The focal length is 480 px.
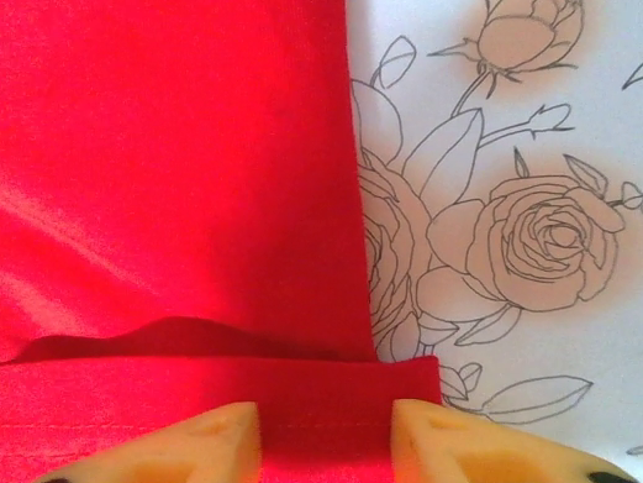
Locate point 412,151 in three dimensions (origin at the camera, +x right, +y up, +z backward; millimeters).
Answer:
(18, 18, -94)

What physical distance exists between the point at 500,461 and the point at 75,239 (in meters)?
0.091

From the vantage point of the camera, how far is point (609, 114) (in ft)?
0.283

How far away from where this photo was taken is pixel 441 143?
93 mm

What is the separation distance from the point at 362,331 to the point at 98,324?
5.7 centimetres

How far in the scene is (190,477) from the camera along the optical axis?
0.067m

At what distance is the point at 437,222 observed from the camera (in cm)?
9.4

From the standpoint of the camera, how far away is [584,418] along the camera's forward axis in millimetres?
91

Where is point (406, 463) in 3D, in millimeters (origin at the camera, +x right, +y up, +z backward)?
(15, -39, -83)

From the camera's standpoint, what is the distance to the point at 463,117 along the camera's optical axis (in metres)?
0.091

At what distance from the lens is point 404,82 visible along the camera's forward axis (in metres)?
0.093

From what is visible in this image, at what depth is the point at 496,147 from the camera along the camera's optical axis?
3.57 inches

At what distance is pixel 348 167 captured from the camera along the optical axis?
94 mm

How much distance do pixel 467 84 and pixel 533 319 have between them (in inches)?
1.83

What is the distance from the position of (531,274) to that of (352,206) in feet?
0.119

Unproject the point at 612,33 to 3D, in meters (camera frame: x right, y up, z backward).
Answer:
(0.052, 0.037, -0.085)

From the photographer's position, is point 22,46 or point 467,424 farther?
point 22,46

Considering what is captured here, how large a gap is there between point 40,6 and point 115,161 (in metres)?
0.036

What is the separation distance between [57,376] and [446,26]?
4.24 inches
